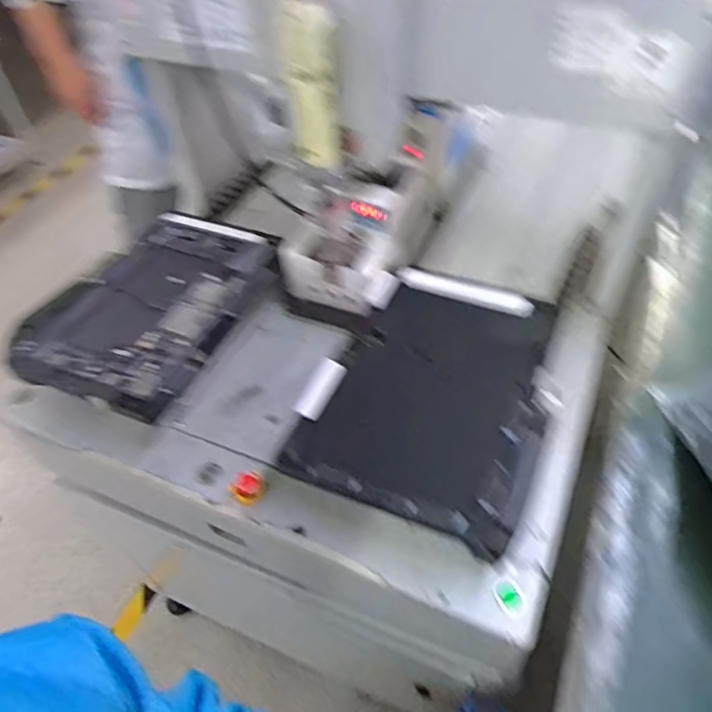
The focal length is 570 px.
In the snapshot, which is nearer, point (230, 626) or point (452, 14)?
point (452, 14)

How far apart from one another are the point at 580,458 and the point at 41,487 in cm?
119.4

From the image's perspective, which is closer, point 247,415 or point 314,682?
point 247,415

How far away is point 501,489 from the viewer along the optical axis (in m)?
0.476

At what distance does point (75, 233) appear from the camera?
167.6 centimetres

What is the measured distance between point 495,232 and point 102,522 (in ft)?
3.460

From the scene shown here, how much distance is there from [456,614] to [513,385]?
0.221 meters

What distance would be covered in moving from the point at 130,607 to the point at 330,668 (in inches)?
16.60

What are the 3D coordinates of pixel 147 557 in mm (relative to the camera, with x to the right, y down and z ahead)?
(-458, 443, 1247)

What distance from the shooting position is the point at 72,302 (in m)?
0.656

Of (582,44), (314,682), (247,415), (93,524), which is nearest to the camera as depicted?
(582,44)

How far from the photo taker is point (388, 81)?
557mm

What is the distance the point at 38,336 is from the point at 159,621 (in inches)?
28.76

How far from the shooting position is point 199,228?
72.0 cm

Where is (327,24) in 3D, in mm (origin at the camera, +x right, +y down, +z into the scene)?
(-23, -275, 474)

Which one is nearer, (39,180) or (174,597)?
(174,597)

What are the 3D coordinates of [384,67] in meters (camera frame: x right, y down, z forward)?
(0.027, -0.276, 0.545)

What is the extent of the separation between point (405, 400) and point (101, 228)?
1.346 meters

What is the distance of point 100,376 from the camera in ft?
1.914

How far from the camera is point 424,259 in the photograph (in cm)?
76.4

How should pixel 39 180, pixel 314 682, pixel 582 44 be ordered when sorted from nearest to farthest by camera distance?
1. pixel 582 44
2. pixel 314 682
3. pixel 39 180

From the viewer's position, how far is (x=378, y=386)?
58.0cm

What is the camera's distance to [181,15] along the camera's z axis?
1.990 ft
